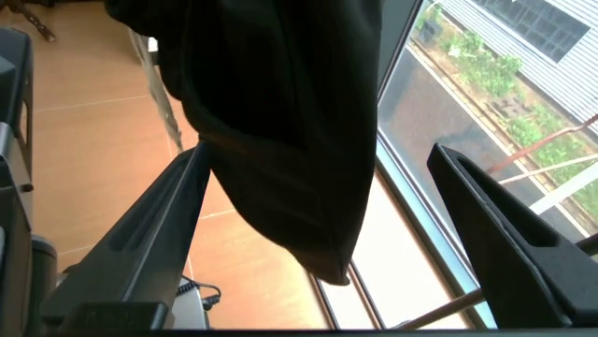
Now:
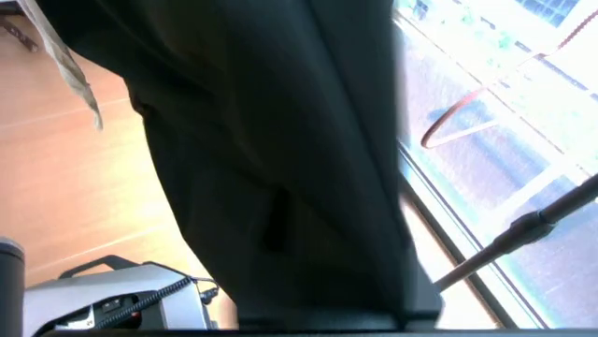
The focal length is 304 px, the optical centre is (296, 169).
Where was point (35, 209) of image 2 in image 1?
[44, 200]
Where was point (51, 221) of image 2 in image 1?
[59, 213]
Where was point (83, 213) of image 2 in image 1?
[91, 207]
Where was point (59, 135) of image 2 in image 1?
[69, 127]
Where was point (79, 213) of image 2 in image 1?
[87, 207]
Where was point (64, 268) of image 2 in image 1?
[70, 259]
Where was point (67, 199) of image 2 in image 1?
[75, 192]
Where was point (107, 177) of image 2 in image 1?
[115, 172]
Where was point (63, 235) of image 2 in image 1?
[70, 227]
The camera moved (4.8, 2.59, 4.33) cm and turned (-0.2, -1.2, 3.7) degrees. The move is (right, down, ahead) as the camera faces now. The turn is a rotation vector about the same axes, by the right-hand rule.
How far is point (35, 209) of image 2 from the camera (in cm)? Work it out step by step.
In image 1: (44, 200)
Lens distortion: small
With the camera's turn undone = (44, 200) rotated by (0.2, 1.2, -3.7) degrees = (57, 214)
Shift in x = 57 - 35 = 22 px
Pixels from centre = 57 - 296 = -239 px
Depth = (focal length * move right - pixels from centre * move ahead) / shift = (304 * 4.8 - (-239) * 4.33) / 22 = (1459.2 - (-1034.87)) / 22 = 2494.07 / 22 = 113.4 cm
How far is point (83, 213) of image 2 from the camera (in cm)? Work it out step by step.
In image 1: (91, 207)
Lens distortion: small
With the camera's turn undone = (91, 207) rotated by (0.2, 1.2, -3.7) degrees = (103, 218)
Shift in x = 103 - 83 = 20 px
Pixels from centre = 103 - 296 = -193 px
Depth = (focal length * move right - pixels from centre * move ahead) / shift = (304 * 4.8 - (-193) * 4.33) / 20 = (1459.2 - (-835.69)) / 20 = 2294.89 / 20 = 114.7 cm
